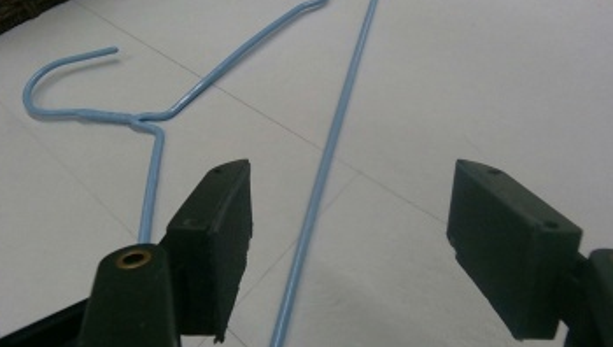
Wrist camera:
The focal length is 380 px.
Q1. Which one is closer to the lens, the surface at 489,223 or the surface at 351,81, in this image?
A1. The surface at 489,223.

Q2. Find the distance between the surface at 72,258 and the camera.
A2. 0.175 meters.

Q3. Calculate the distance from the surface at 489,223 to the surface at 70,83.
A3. 0.265 meters.

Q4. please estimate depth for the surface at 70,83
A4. 0.249 meters.

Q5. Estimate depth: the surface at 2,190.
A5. 0.202 meters.

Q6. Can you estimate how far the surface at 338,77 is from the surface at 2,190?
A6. 0.193 meters.

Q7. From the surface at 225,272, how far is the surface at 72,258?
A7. 0.135 meters.

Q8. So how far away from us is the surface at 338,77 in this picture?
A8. 0.231 meters.

